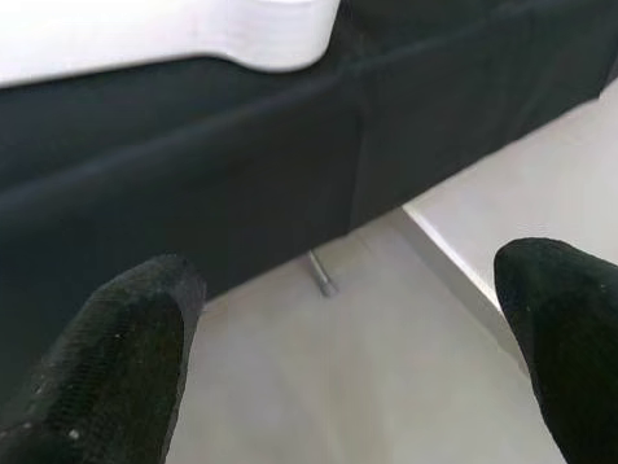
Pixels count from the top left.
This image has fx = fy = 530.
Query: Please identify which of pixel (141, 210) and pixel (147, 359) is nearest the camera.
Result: pixel (147, 359)
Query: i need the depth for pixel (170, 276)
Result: 3.5 inches
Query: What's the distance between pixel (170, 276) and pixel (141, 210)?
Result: 6.0 inches
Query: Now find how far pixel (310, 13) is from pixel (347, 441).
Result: 30.1 inches
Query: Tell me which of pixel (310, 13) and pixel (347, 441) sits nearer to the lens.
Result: pixel (310, 13)
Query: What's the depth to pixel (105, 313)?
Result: 2.9 inches
